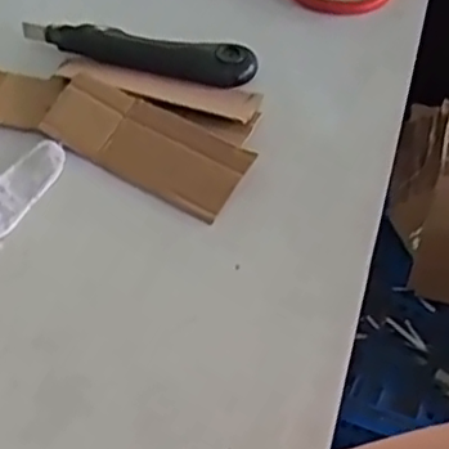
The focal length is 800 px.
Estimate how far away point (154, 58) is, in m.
0.564
